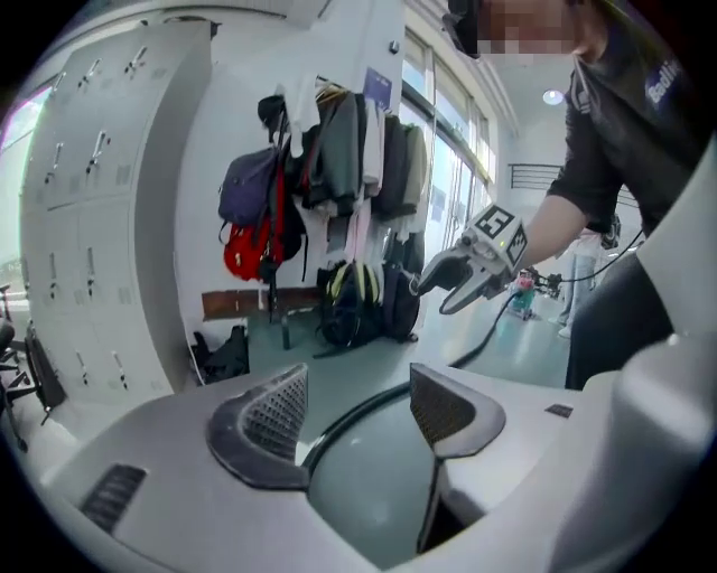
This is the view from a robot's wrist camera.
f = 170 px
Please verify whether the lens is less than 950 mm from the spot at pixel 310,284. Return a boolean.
False

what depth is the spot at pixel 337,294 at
826 mm

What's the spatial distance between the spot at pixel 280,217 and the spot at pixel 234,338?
644 mm

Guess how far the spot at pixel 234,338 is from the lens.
716 mm

